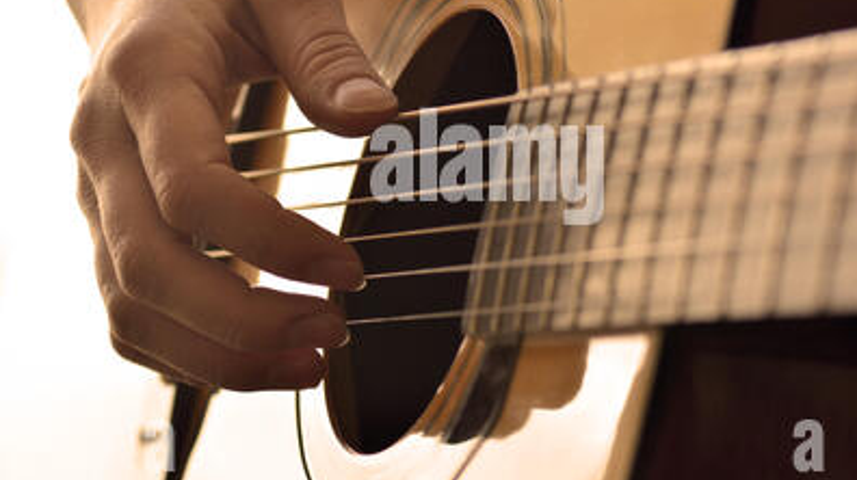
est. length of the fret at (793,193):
0.047 metres
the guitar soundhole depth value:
0.405 metres
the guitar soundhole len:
0.107 metres
